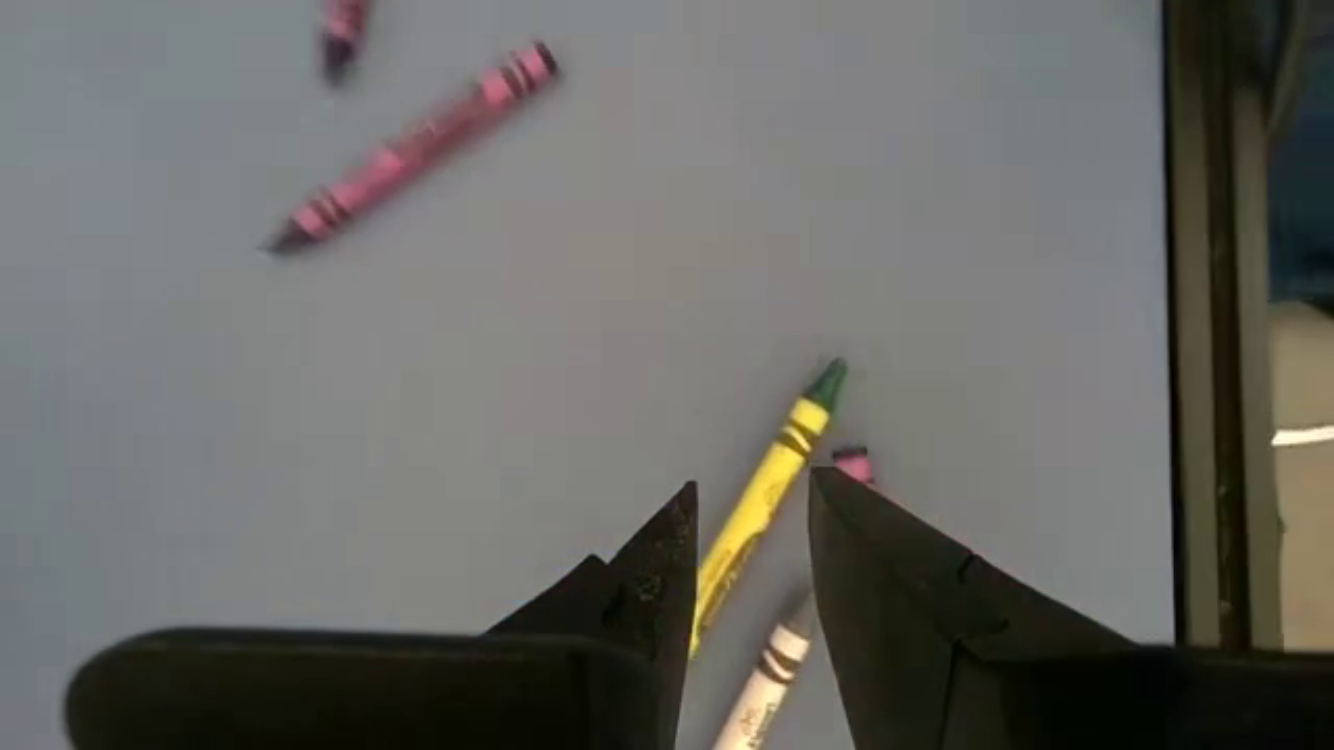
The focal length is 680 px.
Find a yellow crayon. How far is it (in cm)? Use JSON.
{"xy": [807, 417], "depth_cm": 16.0}
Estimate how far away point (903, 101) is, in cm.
17.2
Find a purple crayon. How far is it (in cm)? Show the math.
Position in the image: (515, 80)
Edges: (272, 251), (550, 56)
Size in the image = √((550 − 272)² + (251 − 56)²) = 340 px
True size ≈ 9.3 cm
Depth = focal length × true size ÷ size in the image = 680 × 9.3 ÷ 340 = 18.6 cm
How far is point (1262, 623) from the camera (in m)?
0.152
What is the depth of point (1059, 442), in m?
0.161
